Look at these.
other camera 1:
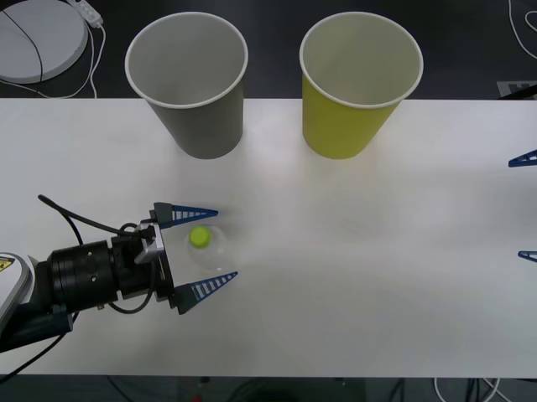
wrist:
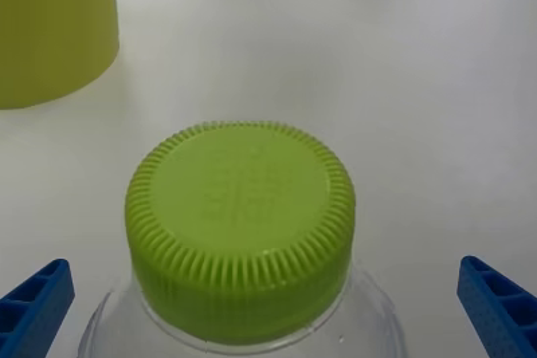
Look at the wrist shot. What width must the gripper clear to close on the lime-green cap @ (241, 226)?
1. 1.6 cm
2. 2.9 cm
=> 2. 2.9 cm
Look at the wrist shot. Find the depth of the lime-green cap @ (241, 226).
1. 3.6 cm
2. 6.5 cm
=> 2. 6.5 cm
